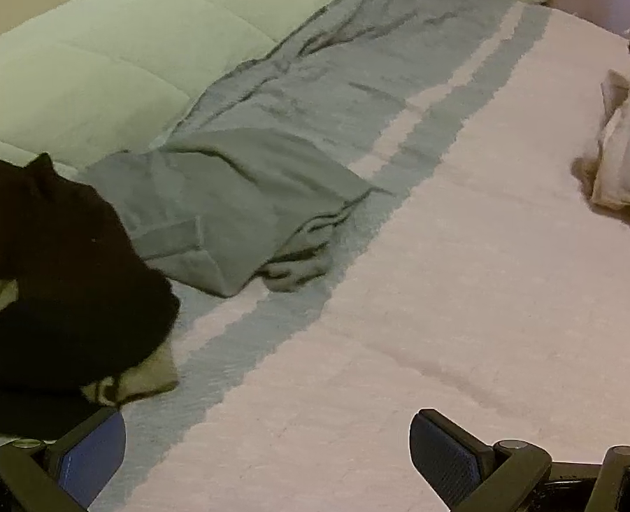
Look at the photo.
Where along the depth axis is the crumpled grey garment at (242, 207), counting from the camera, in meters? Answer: Close to 0.574 m.
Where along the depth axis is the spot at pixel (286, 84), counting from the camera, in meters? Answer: It's about 0.768 m away.
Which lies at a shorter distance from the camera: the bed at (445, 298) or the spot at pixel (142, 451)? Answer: The spot at pixel (142, 451) is nearer the lens.
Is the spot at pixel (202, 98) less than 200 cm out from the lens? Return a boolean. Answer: True
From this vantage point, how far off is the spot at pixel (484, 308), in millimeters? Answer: About 503 mm.
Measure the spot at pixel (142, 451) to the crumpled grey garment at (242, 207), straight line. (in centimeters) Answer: Approximately 28.8 cm.
